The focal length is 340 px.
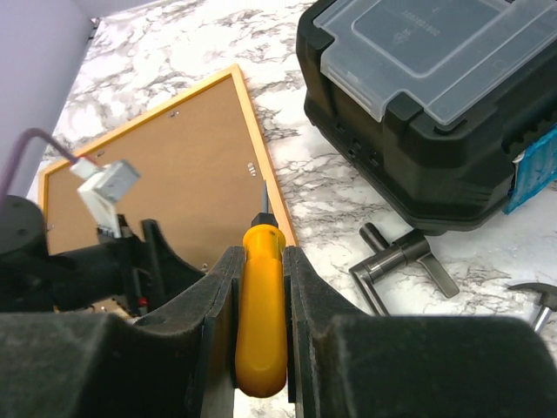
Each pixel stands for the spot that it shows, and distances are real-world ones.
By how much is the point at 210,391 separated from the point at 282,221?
14.34 inches

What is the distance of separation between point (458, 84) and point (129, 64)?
676mm

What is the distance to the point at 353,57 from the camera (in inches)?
9.64

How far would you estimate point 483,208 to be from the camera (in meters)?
0.261

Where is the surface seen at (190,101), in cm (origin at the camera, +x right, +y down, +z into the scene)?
(-15.4, -18.6, 57.9)

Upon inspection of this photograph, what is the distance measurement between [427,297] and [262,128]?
32.3 cm

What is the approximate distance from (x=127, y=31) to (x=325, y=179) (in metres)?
0.597

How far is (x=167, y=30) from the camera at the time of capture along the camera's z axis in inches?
26.95

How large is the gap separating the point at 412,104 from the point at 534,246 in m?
0.241

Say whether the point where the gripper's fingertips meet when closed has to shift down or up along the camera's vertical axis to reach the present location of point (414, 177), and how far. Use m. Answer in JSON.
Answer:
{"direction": "up", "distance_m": 0.044}

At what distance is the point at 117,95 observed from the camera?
26.40 inches

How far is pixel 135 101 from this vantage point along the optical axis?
0.644 metres

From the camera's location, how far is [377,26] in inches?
9.72

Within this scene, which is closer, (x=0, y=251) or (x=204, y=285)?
(x=204, y=285)

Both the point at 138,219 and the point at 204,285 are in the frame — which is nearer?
the point at 204,285

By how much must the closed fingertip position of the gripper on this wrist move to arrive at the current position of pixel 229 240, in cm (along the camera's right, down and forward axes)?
(-6.3, 2.0, 31.0)

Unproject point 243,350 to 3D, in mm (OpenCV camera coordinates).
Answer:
(-10, 38, 92)

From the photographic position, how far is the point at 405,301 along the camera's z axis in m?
0.370

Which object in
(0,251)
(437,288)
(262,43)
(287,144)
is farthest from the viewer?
(262,43)

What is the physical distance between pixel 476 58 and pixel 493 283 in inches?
9.29

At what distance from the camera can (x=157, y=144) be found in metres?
0.570

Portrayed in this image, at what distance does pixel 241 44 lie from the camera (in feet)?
1.952

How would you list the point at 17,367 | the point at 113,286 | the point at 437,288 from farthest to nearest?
the point at 437,288, the point at 113,286, the point at 17,367

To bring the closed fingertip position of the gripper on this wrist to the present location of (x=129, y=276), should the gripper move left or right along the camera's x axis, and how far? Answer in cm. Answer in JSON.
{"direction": "left", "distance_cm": 13.9}

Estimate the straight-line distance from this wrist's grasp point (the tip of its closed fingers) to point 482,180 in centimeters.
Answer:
17.2

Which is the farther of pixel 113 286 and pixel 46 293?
pixel 113 286

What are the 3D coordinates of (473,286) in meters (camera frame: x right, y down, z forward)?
(0.200, 0.079, 0.352)
